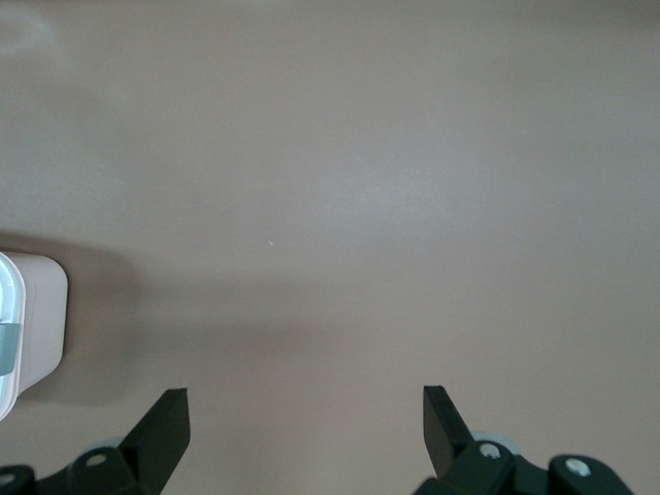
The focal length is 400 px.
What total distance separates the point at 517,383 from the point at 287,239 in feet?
1.465

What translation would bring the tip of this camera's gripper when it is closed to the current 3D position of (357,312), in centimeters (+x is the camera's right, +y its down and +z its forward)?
(5.1, 4.4, 48.4)

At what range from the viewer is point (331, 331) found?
64.8 centimetres

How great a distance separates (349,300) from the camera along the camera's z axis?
2.120 ft

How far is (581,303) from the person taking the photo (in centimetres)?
65.1

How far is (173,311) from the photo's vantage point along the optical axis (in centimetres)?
64.4

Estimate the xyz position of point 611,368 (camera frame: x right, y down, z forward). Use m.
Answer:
(0.463, 0.199, 0.657)

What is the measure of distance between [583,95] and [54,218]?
87.1 cm

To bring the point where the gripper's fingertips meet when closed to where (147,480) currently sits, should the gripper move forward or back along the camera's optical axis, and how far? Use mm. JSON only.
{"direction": "back", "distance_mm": 44}

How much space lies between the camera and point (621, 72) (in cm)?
63.3

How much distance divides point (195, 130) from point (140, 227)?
0.178 metres

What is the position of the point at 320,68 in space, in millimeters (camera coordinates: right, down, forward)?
(-19, -285, 628)

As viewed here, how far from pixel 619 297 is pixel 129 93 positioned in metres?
0.859

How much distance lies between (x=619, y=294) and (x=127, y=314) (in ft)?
2.642

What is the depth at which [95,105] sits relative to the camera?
0.627m

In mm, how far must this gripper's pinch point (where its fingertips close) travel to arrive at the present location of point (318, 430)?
548

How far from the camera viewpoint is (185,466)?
65.6cm

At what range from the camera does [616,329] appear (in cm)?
65.4

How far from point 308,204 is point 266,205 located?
0.067 m

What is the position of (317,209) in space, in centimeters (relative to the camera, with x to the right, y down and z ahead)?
(-2.5, -6.3, 63.9)

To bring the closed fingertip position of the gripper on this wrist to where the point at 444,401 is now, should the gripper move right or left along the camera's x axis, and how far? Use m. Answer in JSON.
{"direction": "right", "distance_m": 0.050}

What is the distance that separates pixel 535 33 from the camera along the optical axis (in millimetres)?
629
